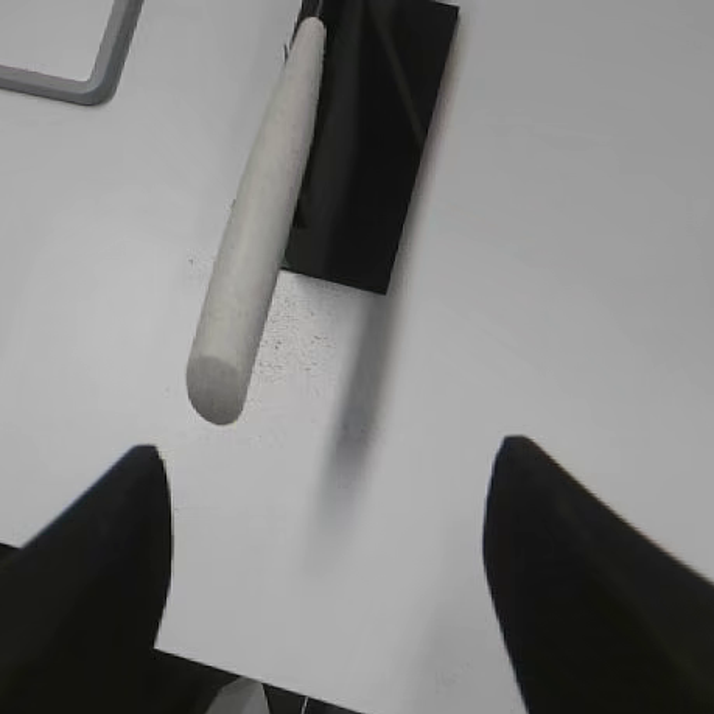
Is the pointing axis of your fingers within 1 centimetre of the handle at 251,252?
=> no
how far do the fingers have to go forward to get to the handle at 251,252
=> About 5 inches, forward only.
